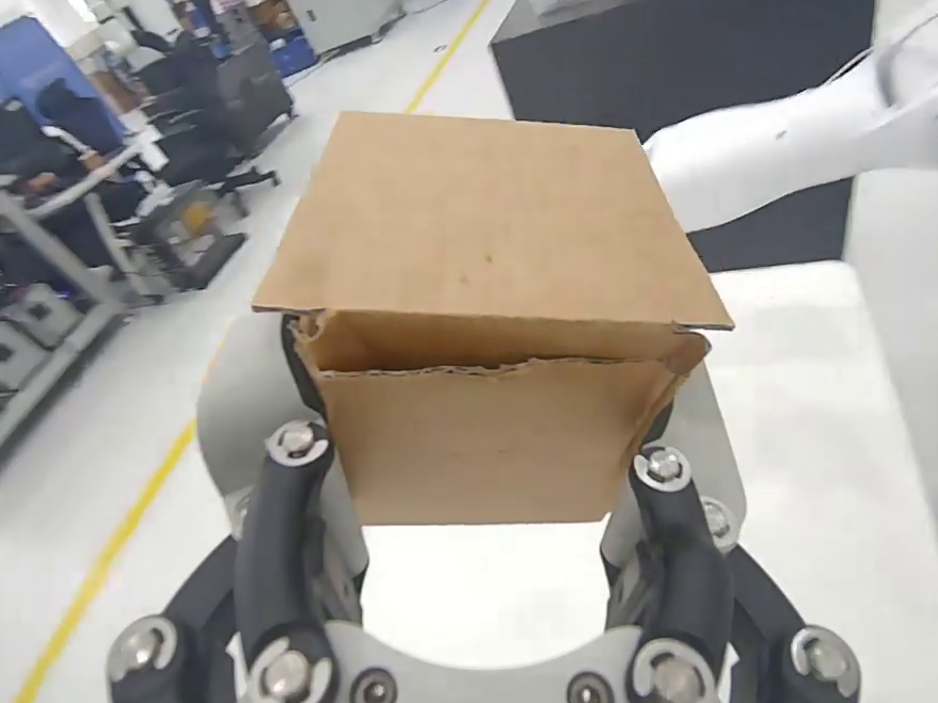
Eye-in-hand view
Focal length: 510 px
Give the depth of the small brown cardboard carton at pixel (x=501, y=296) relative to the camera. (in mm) About 91 mm.
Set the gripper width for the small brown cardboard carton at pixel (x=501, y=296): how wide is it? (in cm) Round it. About 7 cm.
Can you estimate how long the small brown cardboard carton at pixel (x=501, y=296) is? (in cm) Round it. About 11 cm.
